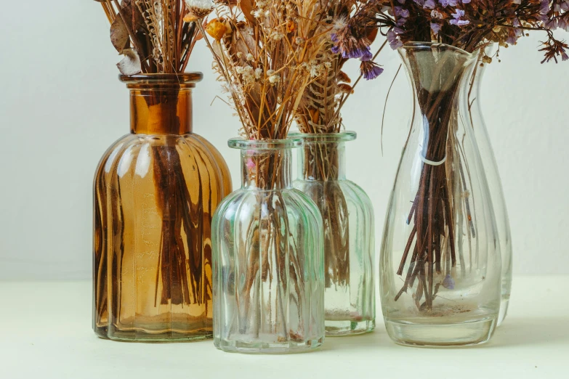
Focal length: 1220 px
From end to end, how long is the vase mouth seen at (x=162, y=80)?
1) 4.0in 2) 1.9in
2)
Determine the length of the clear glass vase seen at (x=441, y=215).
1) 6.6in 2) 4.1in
1)
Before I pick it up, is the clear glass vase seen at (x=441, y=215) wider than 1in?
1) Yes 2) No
1)
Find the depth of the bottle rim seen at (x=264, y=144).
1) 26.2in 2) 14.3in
1)
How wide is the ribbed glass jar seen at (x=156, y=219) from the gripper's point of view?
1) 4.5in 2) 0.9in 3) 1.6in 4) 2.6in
4)
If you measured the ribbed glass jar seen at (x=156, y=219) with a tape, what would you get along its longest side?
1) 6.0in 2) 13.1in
1)
